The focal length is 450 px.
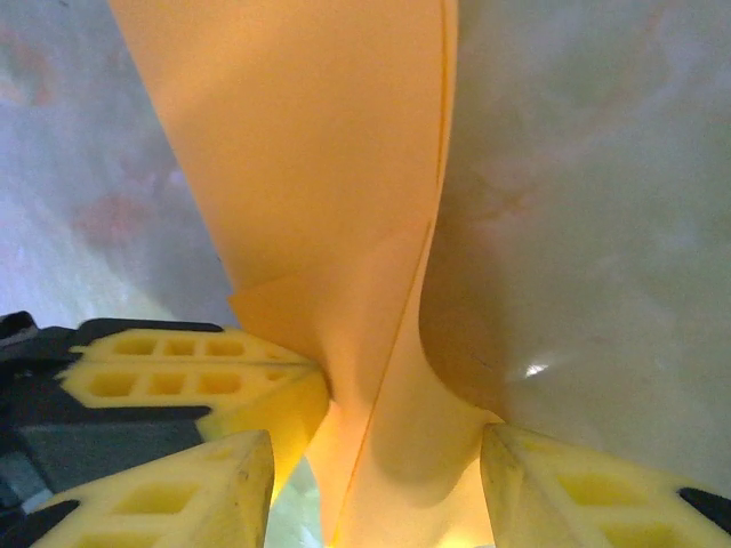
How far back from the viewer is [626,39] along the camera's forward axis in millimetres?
63

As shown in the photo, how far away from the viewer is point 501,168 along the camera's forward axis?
8.0 cm

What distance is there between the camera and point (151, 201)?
6.43 inches

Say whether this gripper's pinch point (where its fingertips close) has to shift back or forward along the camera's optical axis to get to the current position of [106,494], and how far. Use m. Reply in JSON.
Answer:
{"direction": "back", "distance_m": 0.027}

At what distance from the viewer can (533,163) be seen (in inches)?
2.99

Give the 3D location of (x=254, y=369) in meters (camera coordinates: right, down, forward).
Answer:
(-0.031, 0.025, 0.119)

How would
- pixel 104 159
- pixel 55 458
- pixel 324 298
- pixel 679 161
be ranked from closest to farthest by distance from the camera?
pixel 679 161 → pixel 55 458 → pixel 324 298 → pixel 104 159

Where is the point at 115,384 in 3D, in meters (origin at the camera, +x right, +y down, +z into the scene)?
(-0.061, 0.027, 0.107)

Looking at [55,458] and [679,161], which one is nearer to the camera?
[679,161]

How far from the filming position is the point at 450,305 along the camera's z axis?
3.76 inches

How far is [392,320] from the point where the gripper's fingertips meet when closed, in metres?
0.030

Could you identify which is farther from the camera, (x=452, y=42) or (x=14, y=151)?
(x=14, y=151)

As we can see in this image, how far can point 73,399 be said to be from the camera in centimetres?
9.6

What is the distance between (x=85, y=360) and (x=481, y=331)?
0.097m

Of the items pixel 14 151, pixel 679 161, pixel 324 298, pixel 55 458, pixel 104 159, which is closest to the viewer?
pixel 679 161

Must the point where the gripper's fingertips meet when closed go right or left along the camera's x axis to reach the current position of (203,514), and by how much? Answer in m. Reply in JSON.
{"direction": "left", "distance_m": 0.025}

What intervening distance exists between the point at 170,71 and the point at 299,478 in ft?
0.464

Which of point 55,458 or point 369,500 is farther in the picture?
point 369,500

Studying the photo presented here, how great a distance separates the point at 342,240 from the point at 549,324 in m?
0.051

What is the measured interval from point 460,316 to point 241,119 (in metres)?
0.077

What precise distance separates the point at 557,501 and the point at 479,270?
0.140 feet

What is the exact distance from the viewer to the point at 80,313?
258mm

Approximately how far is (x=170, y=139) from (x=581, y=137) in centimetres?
12.3

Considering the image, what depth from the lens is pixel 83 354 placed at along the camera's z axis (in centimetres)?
11.3

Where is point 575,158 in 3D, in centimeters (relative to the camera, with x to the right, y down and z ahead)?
(3.3, -1.9, 7.2)

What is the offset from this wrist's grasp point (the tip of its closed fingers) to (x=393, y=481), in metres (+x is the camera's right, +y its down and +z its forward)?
(0.005, 0.021, 0.029)

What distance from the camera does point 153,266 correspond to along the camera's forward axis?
179mm
